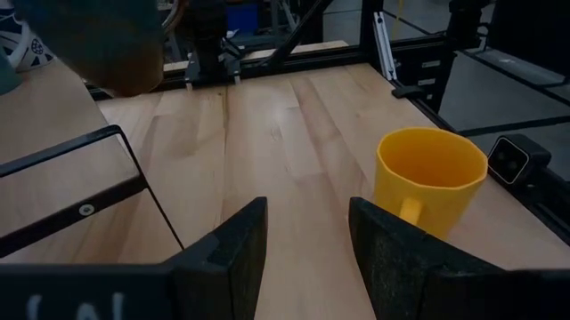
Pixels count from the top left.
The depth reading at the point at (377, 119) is 19 in.
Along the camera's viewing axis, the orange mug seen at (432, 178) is 12 in out.
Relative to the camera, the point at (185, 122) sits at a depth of 21 in.
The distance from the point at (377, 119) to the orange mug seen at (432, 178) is 8 in.
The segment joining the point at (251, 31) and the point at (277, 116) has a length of 97 in.
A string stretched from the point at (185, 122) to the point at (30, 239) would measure 15 in.
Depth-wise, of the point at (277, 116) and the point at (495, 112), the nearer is the point at (277, 116).
